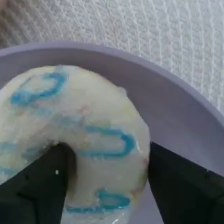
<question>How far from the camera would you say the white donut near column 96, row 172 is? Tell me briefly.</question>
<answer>About 9.3 centimeters.</answer>
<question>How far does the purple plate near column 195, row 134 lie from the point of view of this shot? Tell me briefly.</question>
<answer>The depth is 11.4 centimeters.</answer>
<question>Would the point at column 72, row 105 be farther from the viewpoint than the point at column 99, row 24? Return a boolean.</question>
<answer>false</answer>
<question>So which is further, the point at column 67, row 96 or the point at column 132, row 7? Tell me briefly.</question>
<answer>The point at column 132, row 7 is further.</answer>
